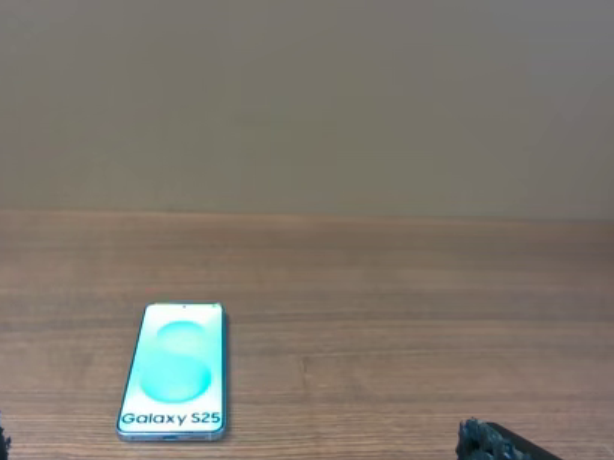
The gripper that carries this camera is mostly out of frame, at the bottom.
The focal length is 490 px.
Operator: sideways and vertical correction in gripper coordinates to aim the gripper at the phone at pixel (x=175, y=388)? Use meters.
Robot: You'd move 0.045 meters left and 0.149 meters down.
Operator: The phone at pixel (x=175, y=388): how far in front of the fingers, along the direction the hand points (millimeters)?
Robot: About 196 millimeters.
